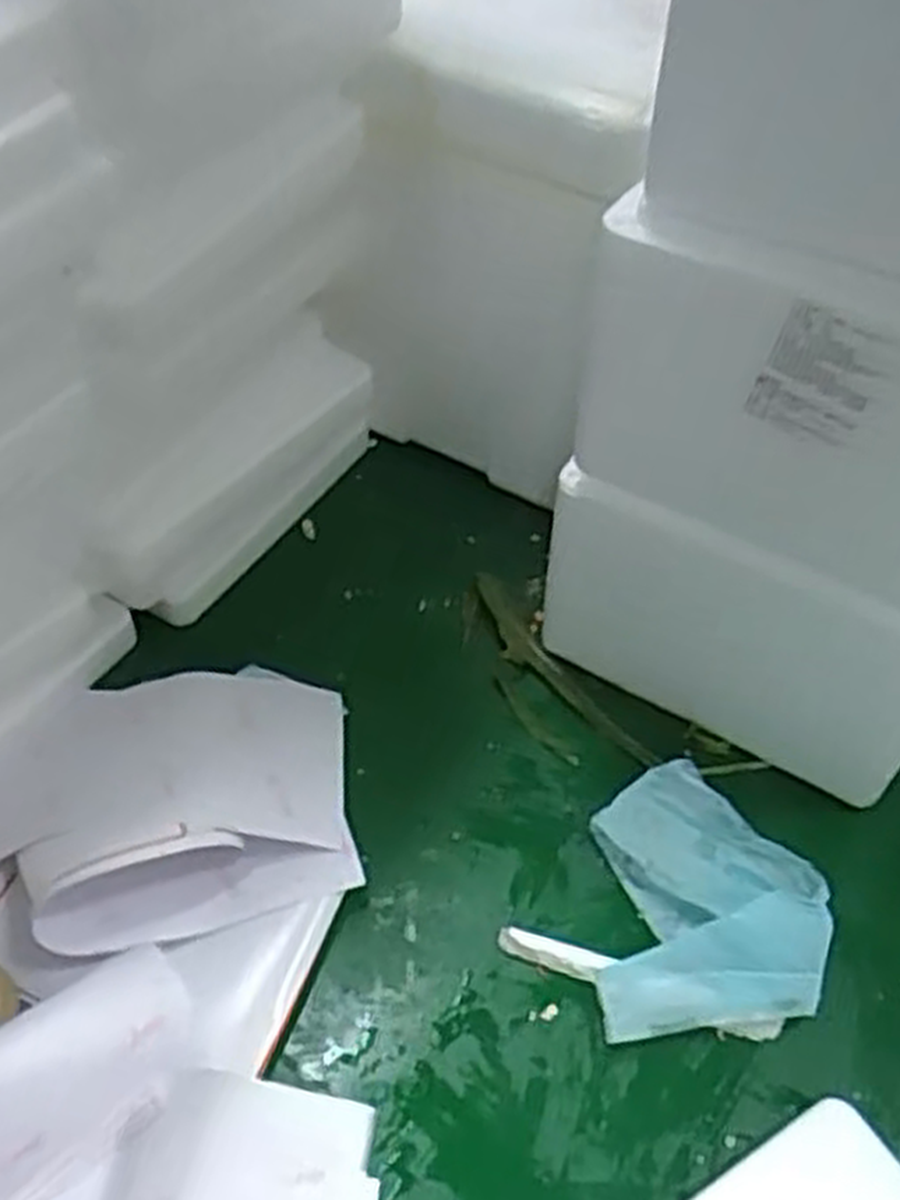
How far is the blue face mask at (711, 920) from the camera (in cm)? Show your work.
Opposite edges: (685, 759), (685, 1032)
Physical span ≈ 16.6 cm
Apparent span = 1032 - 759 = 273 px
Focal length ≈ 1110 px
Depth = focal length · physical span / apparent span = 1110 · 16.6 / 273 = 67.5 cm
